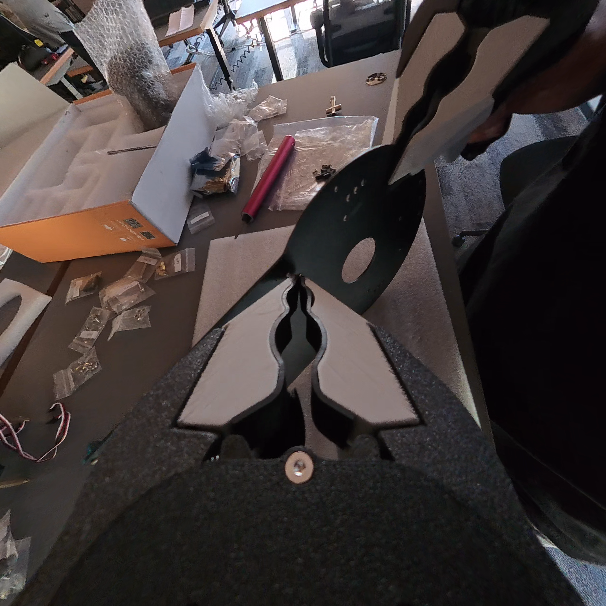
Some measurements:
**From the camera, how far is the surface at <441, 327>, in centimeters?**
Roughly 24.2 cm from the viewpoint.

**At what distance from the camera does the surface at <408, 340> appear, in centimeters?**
24.4 cm.

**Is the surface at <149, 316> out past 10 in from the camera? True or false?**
true

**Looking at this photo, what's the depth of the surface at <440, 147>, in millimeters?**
The camera is 152 mm from the surface at <440, 147>.

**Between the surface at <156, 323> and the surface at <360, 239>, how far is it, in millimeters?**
About 284 mm.

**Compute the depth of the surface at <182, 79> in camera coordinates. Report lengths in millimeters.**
Close to 460 mm.

